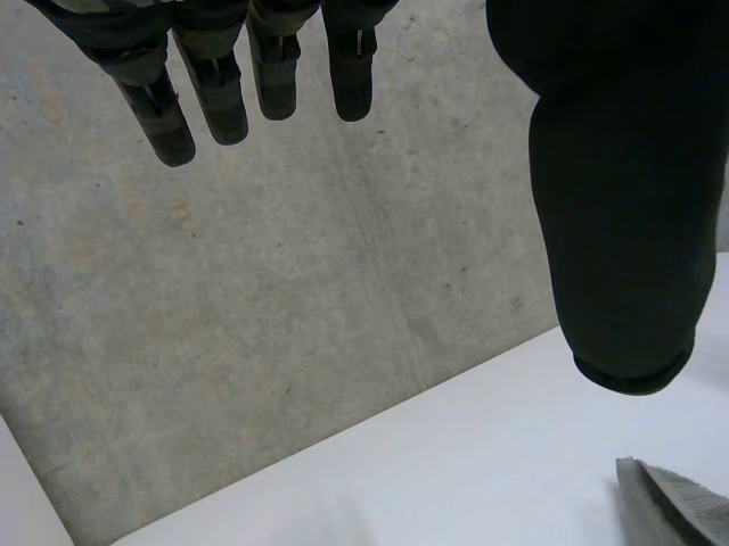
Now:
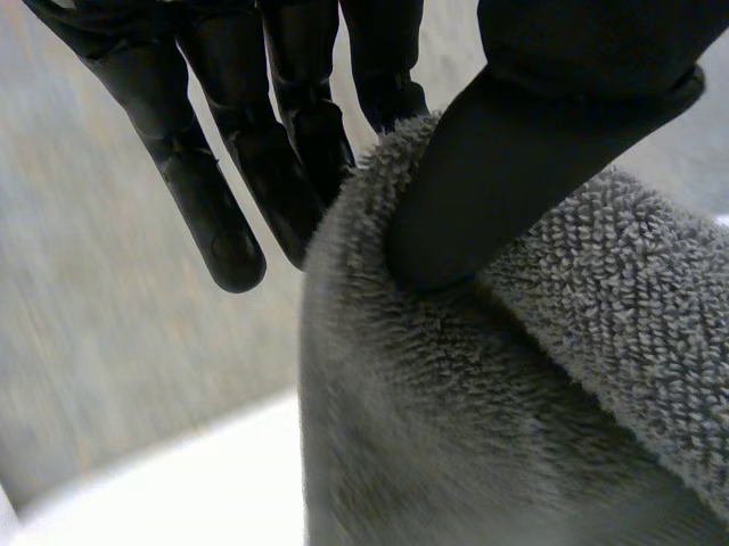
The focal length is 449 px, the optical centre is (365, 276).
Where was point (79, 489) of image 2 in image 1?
[130, 526]
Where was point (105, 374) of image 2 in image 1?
[148, 426]
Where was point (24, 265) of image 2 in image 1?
[74, 335]
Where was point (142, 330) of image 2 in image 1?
[180, 386]
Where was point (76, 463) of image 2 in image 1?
[127, 504]
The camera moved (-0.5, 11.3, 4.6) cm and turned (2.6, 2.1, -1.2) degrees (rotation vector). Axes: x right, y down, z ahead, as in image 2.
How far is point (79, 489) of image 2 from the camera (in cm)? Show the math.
In image 1: (130, 526)
Lens distortion: small
Without the rotation = (130, 526) rotated by (-2.6, -2.1, 1.2) degrees = (96, 554)
Shift in y = 554 - 489 = 65 px
Pixels from centre = 554 - 276 = 278 px
Depth = (focal length × move down - pixels from centre × move ahead) / shift = (449 × 11.3 - 278 × 4.6) / 65 = (5073.7 - 1278.8) / 65 = 3794.9 / 65 = 58.4 cm
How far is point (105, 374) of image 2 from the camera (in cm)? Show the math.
In image 1: (148, 426)
Lens distortion: small
Without the rotation = (148, 426) rotated by (-2.6, -2.1, 1.2) degrees = (120, 447)
Shift in y = 447 - 374 = 73 px
Pixels from centre = 447 - 276 = 171 px
Depth = (focal length × move down - pixels from centre × move ahead) / shift = (449 × 11.3 - 171 × 4.6) / 73 = (5073.7 - 786.6) / 73 = 4287.1 / 73 = 58.7 cm
